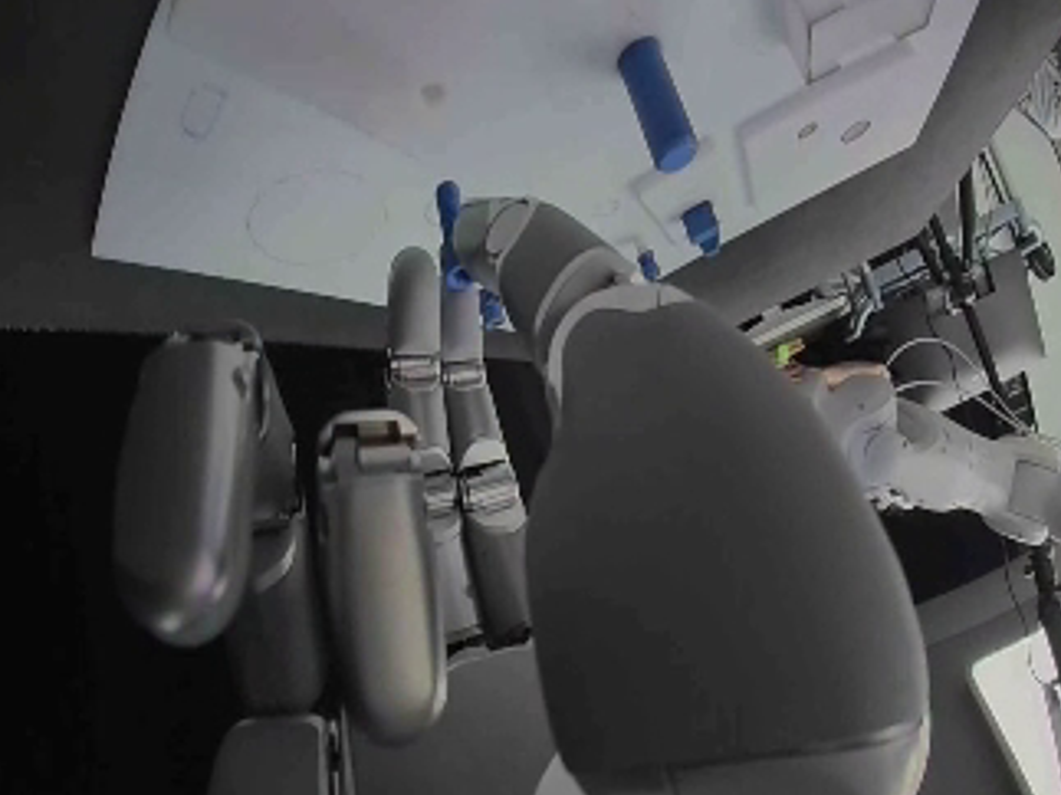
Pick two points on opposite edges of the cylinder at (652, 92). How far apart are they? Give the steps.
Physical size ≈ 4.1 cm
Endpoints: (633, 42), (682, 168)
Size in the image = √((682 - 633)² + (168 - 42)²) = 135 px
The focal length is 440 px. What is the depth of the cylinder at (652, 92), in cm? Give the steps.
Distance from the camera = focal length · physical size / size in the image = 440 · 4.1 / 135 = 13.4 cm
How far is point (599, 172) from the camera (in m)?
0.22
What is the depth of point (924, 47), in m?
0.18
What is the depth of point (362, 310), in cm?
27.3
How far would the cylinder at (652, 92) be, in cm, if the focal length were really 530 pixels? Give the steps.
Distance from the camera = focal length · physical size / size in the image = 530 · 4.1 / 135 = 16.1 cm
